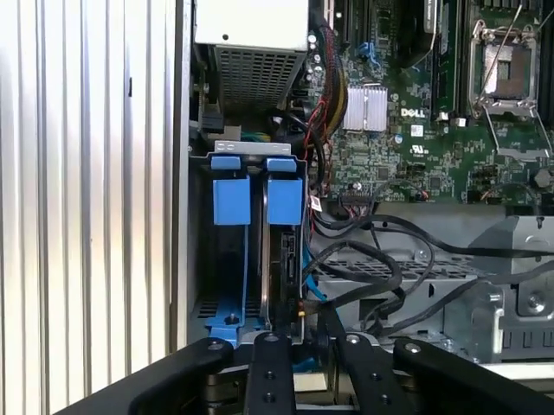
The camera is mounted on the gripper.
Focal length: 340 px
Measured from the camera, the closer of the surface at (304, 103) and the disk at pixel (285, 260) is the disk at pixel (285, 260).
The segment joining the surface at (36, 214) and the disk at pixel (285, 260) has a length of 9.9 inches.
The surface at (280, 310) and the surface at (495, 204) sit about 11.6 inches from each other.
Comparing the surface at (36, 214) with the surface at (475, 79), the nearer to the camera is the surface at (36, 214).
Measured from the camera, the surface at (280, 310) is 8.1 inches away.
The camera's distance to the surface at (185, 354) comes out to 4.2 inches.
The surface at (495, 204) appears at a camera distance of 14.6 inches.
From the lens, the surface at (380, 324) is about 10.5 inches away.
